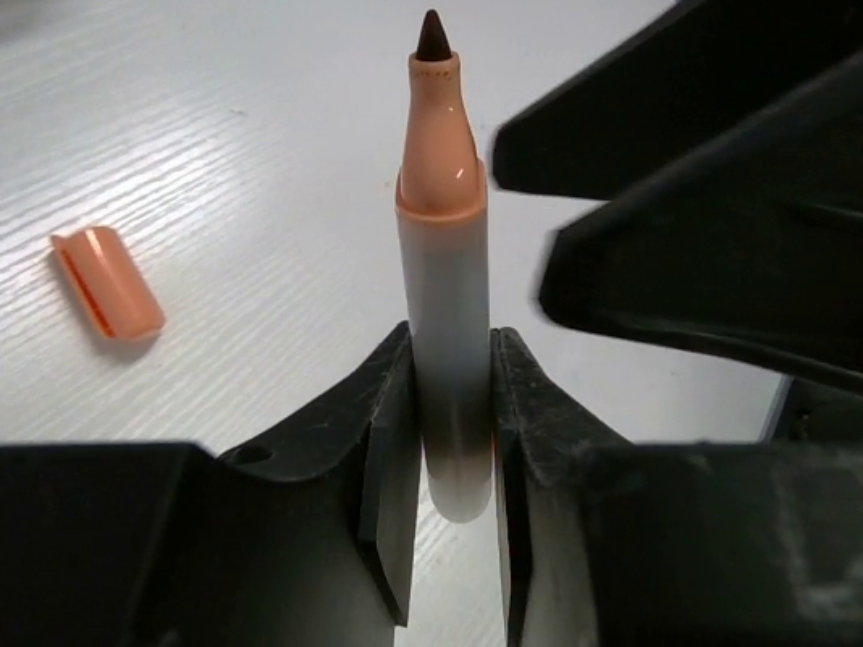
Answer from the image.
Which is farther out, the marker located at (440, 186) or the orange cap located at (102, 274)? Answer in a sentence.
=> When the marker located at (440, 186) and the orange cap located at (102, 274) are compared by camera distance, the farther is the orange cap.
